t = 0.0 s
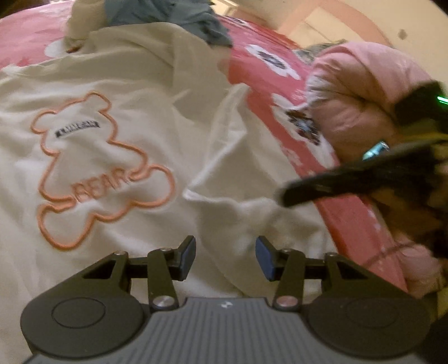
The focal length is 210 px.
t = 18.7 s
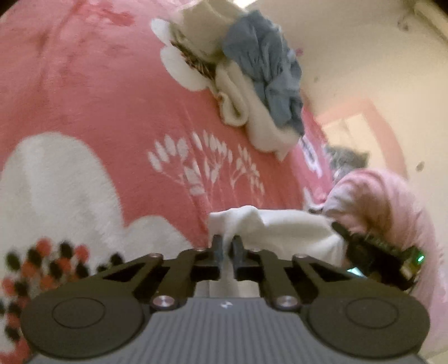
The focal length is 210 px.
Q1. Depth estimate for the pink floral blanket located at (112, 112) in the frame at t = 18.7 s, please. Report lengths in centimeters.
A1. Somewhere near 15.6 centimeters.

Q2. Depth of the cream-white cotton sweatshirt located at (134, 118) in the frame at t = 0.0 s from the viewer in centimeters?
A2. Around 20.6 centimeters.

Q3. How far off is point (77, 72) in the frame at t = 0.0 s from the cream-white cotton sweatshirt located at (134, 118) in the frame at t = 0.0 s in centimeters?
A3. Best guess: 12.6 centimeters.

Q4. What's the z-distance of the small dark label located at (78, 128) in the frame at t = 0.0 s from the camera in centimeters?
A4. 16.3 centimeters.

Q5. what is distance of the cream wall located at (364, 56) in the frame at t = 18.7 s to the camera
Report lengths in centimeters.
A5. 117.4 centimeters, roughly.

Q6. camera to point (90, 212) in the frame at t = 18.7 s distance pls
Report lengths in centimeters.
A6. The camera is 11.8 centimeters from point (90, 212) in the frame at t = 18.7 s.

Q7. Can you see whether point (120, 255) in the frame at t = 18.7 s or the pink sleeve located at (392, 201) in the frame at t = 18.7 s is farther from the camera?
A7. The more distant is the pink sleeve located at (392, 201) in the frame at t = 18.7 s.

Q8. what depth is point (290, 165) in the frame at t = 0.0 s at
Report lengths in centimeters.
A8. It's 28.7 centimeters away.

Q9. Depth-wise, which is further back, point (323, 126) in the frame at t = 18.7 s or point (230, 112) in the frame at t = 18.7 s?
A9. Point (323, 126) in the frame at t = 18.7 s is farther.

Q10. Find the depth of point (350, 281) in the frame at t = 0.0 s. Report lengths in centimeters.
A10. That's 6.3 centimeters.

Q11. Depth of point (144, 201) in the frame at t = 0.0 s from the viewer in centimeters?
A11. About 17.1 centimeters.

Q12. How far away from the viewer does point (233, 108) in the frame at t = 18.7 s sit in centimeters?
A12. The depth is 31.5 centimeters.

